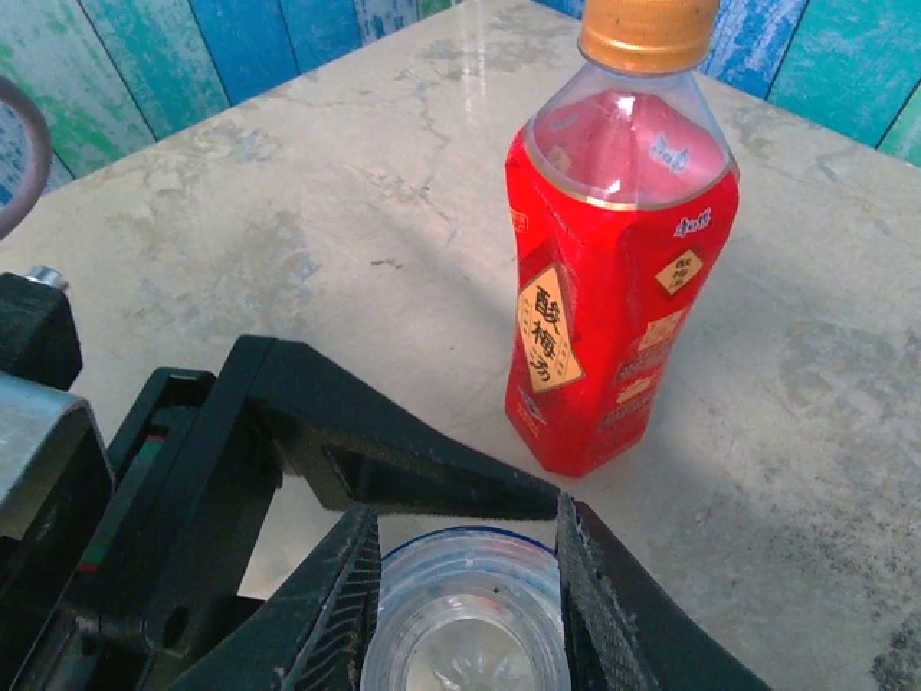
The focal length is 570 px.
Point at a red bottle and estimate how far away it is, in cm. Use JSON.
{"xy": [622, 173], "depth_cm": 14.6}
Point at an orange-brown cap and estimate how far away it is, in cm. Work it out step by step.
Position in the image: (641, 36)
Edge pixels: (580, 37), (710, 37)
Span in pixels = 710 - 580 = 130 px
Actual span ≈ 2.9 cm
Depth = focal length · actual span / span in pixels = 570 · 2.9 / 130 = 12.7 cm
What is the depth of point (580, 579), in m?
0.077
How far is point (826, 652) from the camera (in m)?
0.232
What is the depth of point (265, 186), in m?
0.436
